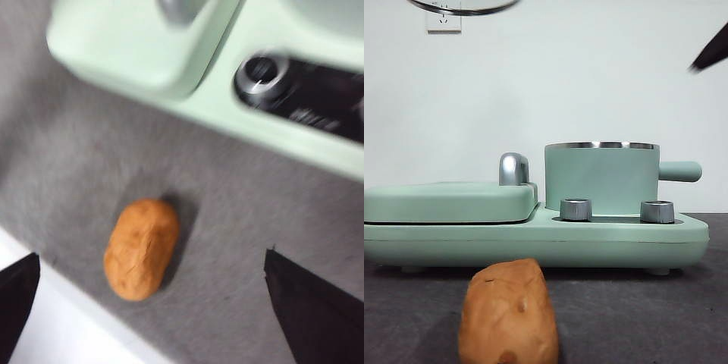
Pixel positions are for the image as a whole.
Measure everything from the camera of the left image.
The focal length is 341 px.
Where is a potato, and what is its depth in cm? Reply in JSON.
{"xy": [141, 247], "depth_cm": 28.7}
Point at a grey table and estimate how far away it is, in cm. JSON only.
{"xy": [55, 174], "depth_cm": 40.5}
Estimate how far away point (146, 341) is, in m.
0.317
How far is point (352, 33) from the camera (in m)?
0.232
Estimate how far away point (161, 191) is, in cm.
34.0
